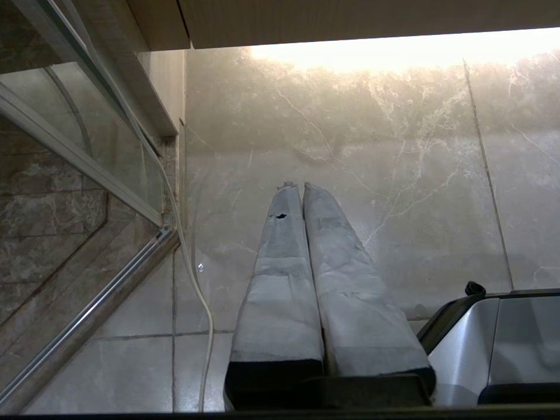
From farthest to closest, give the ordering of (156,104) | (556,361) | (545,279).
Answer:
(545,279), (156,104), (556,361)

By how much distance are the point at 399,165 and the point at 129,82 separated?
47.9cm

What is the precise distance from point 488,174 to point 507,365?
410mm

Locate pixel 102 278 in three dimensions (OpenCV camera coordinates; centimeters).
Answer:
(-29.3, 11.3, 61.5)

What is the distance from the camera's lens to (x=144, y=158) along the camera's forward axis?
1.872 feet

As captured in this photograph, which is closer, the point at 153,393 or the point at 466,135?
the point at 153,393

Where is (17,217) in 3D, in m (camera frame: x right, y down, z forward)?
(-0.465, 0.013, 0.658)

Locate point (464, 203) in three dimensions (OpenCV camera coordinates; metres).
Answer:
(0.331, -0.011, 0.697)

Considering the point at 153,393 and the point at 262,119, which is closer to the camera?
the point at 153,393

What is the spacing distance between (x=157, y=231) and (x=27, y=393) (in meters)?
0.321

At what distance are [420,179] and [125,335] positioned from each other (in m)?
0.585

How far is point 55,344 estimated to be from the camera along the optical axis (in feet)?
1.905

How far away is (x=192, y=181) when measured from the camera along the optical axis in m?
0.702

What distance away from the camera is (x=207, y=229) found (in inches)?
26.66

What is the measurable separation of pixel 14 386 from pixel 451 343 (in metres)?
0.625

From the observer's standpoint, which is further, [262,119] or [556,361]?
[262,119]

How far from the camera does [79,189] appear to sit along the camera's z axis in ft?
2.206

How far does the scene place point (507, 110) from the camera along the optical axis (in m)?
0.747

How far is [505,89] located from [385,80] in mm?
232

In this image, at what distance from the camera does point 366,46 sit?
67.7cm

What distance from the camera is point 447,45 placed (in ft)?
2.566

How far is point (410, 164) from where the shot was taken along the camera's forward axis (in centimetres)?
71.5

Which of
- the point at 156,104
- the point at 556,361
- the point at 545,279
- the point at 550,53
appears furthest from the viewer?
the point at 550,53
